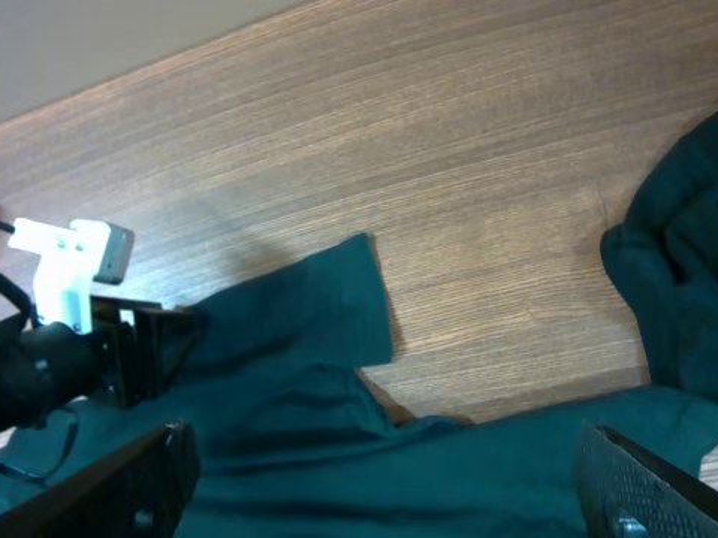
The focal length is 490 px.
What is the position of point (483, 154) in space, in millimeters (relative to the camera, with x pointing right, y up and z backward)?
(110, 100, -418)

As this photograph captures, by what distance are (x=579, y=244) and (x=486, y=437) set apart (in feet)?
0.55

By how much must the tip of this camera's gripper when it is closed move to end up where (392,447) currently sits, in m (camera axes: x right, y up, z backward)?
(0.022, -0.106, -0.285)

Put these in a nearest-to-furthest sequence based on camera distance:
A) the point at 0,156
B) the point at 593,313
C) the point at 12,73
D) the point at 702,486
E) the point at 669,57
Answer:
the point at 702,486
the point at 593,313
the point at 669,57
the point at 12,73
the point at 0,156

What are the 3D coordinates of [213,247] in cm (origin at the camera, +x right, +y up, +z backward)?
(-13.8, 2.1, -47.2)

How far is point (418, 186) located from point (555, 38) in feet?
0.61

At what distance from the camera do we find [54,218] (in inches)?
21.09

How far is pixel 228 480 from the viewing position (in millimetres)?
410

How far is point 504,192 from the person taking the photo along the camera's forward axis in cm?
40.5

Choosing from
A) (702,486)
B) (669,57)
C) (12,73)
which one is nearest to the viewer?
(702,486)

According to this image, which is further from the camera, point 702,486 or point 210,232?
point 210,232

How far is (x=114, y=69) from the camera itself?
21.63 inches

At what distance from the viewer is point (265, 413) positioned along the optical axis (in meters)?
0.41

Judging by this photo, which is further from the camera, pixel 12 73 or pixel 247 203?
pixel 12 73

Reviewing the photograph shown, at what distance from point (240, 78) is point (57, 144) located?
229 mm

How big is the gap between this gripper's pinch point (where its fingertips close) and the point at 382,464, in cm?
30.8

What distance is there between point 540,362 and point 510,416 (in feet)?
0.15

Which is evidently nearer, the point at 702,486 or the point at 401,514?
the point at 702,486

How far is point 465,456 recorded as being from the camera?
1.190 ft

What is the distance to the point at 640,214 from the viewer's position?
36.0 centimetres

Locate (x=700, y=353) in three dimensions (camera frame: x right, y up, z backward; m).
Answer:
(0.233, -0.058, -0.316)

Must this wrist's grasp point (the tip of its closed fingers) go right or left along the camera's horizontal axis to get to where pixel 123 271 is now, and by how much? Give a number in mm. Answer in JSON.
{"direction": "left", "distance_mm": 172}

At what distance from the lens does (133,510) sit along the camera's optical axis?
77mm

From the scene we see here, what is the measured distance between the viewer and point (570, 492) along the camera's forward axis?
1.103 ft

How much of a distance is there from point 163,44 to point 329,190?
0.26 meters

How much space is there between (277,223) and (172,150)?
0.504 ft

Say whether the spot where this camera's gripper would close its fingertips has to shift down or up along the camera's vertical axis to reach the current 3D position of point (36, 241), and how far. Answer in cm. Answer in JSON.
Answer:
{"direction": "up", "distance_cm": 5.4}
